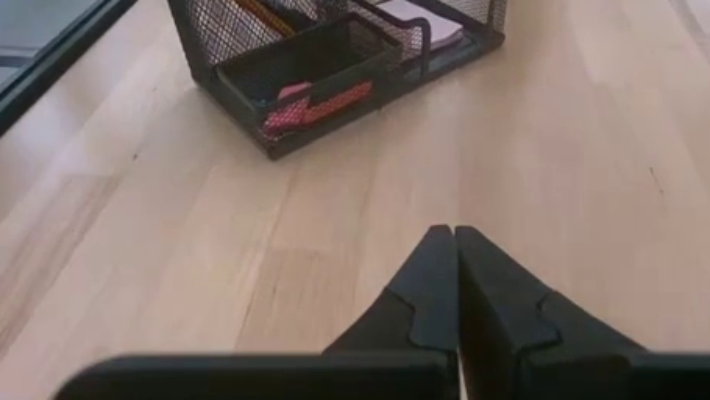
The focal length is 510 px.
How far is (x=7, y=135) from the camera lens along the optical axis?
1.087ft

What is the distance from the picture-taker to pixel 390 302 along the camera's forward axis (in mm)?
71

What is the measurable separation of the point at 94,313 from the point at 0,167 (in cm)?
13.2

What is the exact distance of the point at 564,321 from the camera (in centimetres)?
6.4

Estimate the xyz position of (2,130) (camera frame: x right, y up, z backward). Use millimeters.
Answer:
(-223, 45, -341)

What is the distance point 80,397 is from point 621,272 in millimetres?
248

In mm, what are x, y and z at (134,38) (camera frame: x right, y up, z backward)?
(-172, 128, -409)

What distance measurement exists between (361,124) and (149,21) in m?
0.226

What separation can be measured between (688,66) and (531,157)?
17.2 centimetres

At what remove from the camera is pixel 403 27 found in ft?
1.008

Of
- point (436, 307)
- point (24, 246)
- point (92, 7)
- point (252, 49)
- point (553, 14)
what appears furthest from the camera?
point (92, 7)

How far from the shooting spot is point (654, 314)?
0.219 m

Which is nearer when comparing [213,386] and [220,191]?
[213,386]

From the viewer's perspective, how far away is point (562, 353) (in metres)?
0.056

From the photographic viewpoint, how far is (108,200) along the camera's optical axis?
28.8cm

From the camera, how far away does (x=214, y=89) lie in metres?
0.333

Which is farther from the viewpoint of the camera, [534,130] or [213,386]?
[534,130]

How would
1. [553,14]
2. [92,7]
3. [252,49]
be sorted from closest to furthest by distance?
[252,49]
[553,14]
[92,7]

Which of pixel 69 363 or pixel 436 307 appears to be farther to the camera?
pixel 69 363

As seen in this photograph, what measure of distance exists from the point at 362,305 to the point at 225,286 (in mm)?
65

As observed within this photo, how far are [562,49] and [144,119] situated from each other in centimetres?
30.4

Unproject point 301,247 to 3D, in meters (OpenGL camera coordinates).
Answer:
(-0.025, -0.023, -0.258)

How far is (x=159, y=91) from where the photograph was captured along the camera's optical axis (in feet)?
1.169
